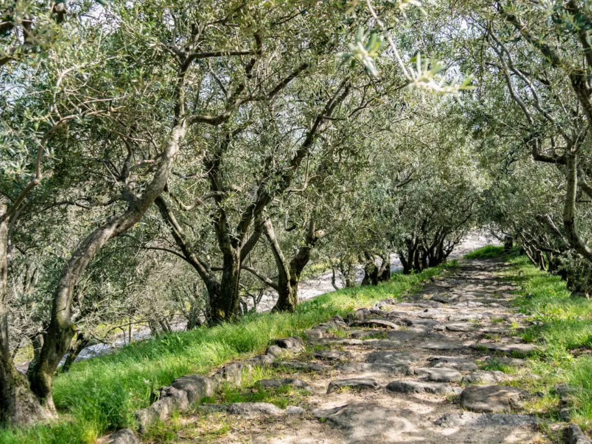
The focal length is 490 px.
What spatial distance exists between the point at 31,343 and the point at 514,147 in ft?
51.9

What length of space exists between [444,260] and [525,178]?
22.5 m

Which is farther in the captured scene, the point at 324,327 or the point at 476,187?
the point at 476,187

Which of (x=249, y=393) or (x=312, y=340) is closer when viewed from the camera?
(x=249, y=393)

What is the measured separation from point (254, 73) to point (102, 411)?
23.3ft

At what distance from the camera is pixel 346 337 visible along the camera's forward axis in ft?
32.9

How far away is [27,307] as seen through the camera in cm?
1538

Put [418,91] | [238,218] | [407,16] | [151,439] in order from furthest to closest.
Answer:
1. [238,218]
2. [418,91]
3. [407,16]
4. [151,439]

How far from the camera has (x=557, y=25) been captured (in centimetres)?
650

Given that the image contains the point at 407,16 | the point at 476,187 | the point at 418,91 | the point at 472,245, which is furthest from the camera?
the point at 472,245

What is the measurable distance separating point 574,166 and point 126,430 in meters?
8.77

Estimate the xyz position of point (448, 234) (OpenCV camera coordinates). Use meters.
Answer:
(11.41, 0.92, 36.39)

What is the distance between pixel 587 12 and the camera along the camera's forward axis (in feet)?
18.8

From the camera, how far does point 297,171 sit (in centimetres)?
1126

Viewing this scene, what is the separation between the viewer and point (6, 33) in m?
6.52

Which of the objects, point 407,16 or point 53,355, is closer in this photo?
point 53,355

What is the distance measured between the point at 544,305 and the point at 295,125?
8.60 m

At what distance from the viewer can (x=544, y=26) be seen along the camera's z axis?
7861mm

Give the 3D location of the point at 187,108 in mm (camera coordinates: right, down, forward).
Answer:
(-2282, -2393, 10291)

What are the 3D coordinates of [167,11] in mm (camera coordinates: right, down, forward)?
(-2201, -3622, 8415)

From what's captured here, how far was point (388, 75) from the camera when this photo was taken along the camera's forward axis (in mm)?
10087

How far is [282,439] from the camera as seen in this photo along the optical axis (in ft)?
16.5

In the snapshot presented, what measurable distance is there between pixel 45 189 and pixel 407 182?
575 inches
